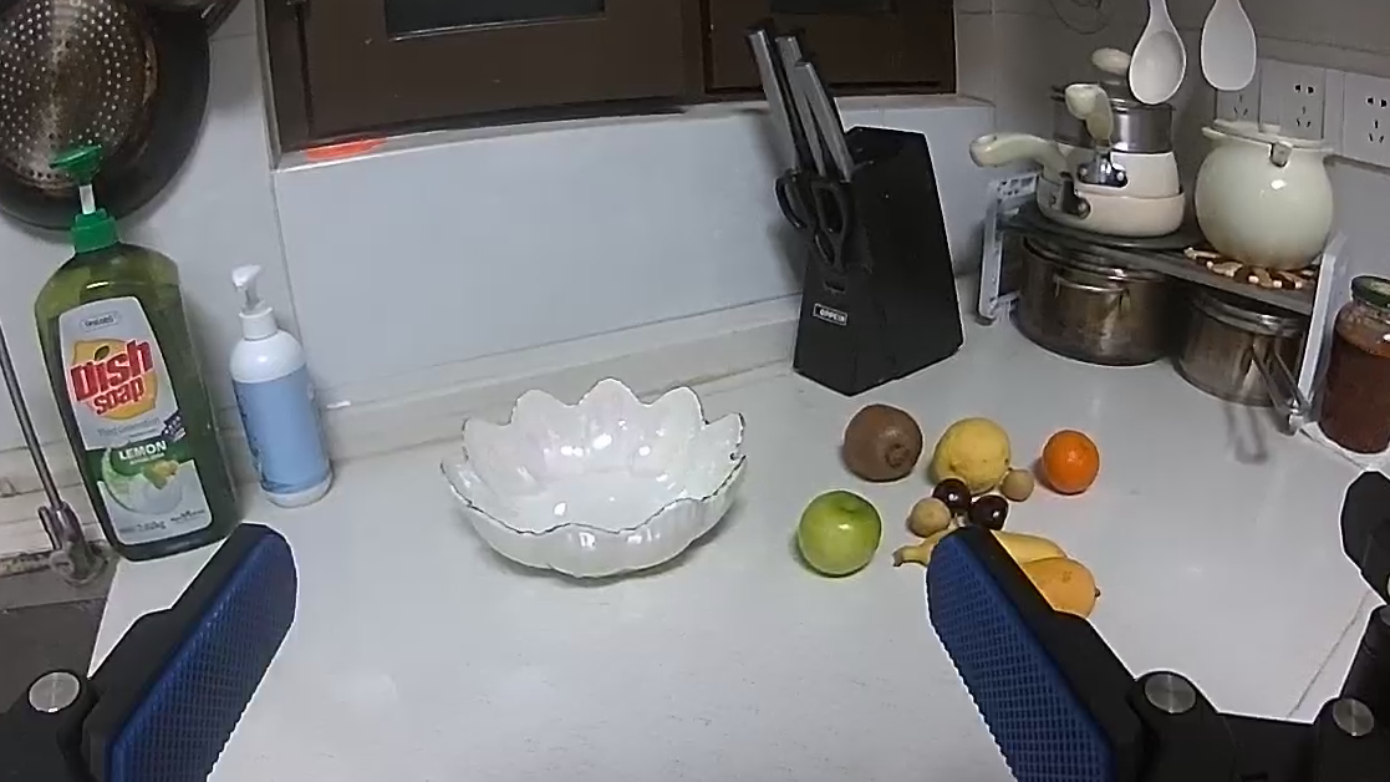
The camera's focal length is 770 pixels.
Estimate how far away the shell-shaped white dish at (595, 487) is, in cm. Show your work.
Actual size ≈ 18.6 cm
Edge pixels: (460, 500), (743, 455)
Apparent size = √((743 − 460)² + (500 − 455)²) = 287 px
Distance = focal length × actual size / apparent size = 770 × 18.6 / 287 = 49.9 cm
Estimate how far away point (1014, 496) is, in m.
0.482
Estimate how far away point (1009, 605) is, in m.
0.084
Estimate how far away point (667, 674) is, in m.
0.373
